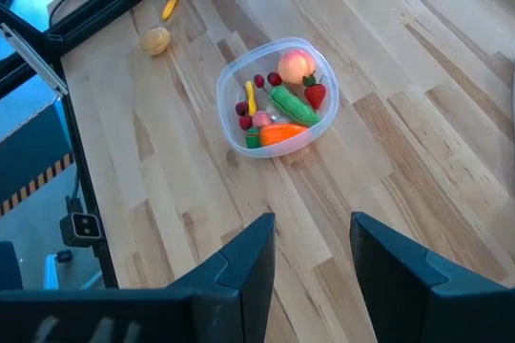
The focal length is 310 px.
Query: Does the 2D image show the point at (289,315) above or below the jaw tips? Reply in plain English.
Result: The point at (289,315) appears below the jaw tips in the 2D image.
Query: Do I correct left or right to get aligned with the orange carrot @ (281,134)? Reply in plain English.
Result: Left!
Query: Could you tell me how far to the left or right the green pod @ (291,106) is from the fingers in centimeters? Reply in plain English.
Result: For the green pod @ (291,106): 0.5 centimetres to the left.
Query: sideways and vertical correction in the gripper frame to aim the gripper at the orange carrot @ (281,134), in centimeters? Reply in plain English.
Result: Aligning the claw with the orange carrot @ (281,134) in gripper coordinates takes 1.9 centimetres to the left and 4.8 centimetres down.
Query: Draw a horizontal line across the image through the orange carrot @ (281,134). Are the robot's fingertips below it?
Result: Yes.
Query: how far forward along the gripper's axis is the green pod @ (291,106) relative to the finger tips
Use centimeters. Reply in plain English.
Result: Roughly 35.5 centimetres.
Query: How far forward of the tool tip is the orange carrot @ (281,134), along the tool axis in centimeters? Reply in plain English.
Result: The orange carrot @ (281,134) is 34.0 centimetres ahead.
